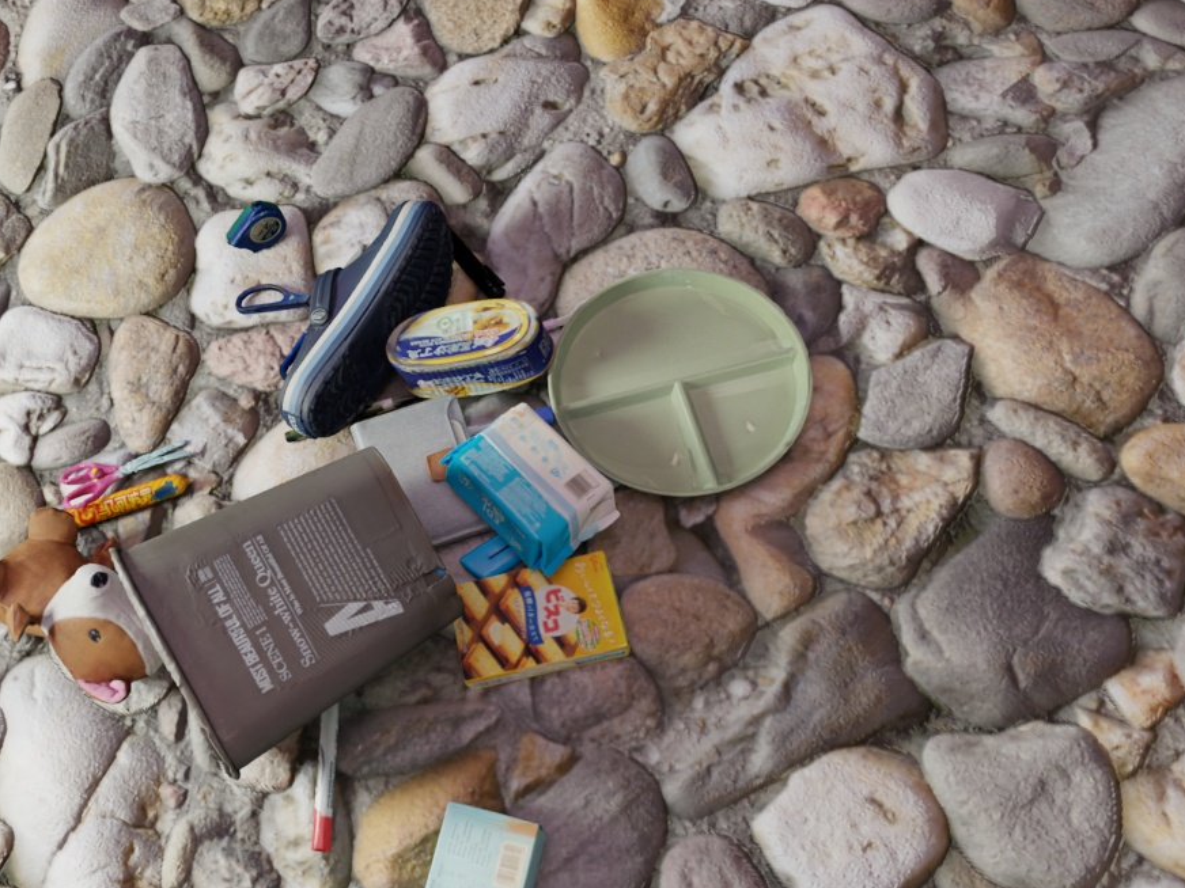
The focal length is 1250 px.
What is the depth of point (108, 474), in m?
1.179
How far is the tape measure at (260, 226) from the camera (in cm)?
126.9
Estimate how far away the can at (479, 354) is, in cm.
112.9
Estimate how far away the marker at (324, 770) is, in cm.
104.3
